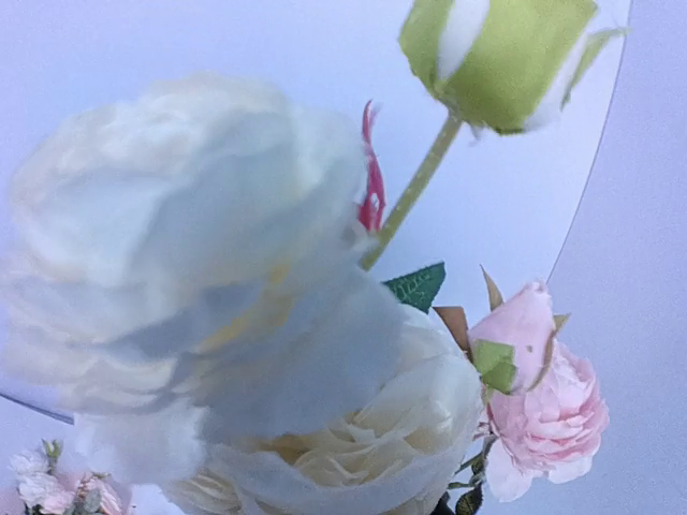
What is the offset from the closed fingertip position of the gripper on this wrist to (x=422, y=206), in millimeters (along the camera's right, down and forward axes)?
(70, -93, 195)

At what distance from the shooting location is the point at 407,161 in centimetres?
26.6

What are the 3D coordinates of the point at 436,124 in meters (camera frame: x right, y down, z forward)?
(0.073, -0.097, 0.250)

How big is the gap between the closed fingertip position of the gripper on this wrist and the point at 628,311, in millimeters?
251

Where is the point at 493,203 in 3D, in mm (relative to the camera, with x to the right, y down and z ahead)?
(131, -46, 286)

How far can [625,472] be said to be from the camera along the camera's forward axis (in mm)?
181

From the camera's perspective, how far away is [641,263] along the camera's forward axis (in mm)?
206

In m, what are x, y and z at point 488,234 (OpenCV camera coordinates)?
(0.134, -0.021, 0.303)

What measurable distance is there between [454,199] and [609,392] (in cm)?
20.3

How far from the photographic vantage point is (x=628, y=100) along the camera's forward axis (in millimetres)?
210

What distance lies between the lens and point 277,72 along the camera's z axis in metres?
0.23

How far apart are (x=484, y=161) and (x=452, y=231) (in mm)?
66

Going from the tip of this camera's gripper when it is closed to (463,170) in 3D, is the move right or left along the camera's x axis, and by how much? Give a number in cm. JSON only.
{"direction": "right", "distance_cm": 10.0}

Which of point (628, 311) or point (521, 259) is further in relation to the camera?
point (521, 259)

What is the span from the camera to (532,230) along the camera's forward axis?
0.986ft

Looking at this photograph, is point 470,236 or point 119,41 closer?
point 119,41

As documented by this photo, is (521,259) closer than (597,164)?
No

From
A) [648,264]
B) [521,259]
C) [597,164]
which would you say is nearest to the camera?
[648,264]

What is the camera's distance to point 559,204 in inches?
11.22

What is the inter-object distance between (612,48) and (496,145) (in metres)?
0.14

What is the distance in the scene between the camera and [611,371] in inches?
8.79

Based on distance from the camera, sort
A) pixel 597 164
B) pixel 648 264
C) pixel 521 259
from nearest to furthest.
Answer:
pixel 648 264
pixel 597 164
pixel 521 259

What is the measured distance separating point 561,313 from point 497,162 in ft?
0.51

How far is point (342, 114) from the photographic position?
0.24 meters

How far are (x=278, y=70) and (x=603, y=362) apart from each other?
0.33 m

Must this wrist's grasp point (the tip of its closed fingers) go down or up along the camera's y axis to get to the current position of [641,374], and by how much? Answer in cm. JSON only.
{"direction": "down", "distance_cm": 3.1}

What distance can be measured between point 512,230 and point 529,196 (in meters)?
0.03
